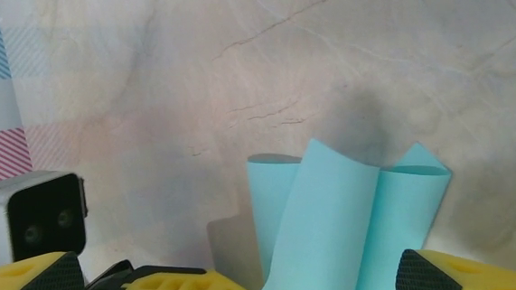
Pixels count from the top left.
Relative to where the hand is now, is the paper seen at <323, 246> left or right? right
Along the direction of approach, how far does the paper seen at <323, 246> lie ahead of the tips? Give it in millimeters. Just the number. 20
